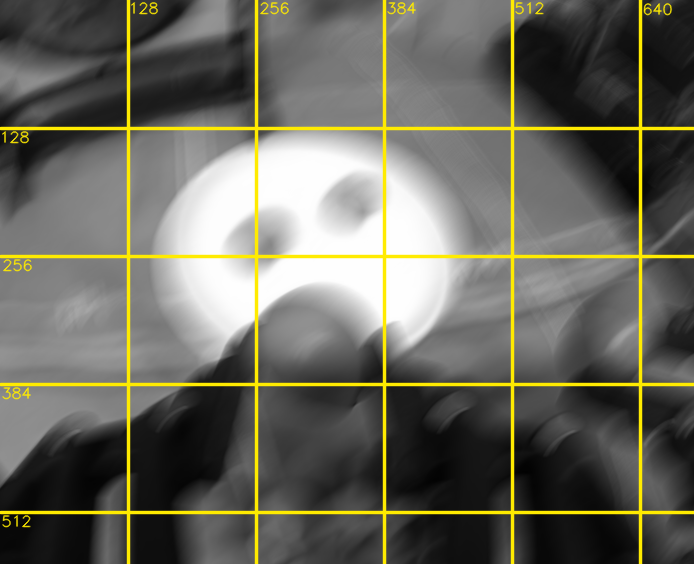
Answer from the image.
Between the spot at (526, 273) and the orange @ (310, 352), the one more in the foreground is the orange @ (310, 352).
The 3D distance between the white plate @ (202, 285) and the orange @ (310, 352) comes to 21.4 centimeters.
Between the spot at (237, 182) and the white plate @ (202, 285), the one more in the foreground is the white plate @ (202, 285).
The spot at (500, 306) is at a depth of 32.3 centimeters.
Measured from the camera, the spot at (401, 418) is 8.4 centimeters away.
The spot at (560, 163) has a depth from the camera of 44.9 centimeters.
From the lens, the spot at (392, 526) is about 21.9 centimeters away.
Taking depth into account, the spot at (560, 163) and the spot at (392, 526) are 49.2 centimeters apart.
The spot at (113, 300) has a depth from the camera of 27.0 centimeters.
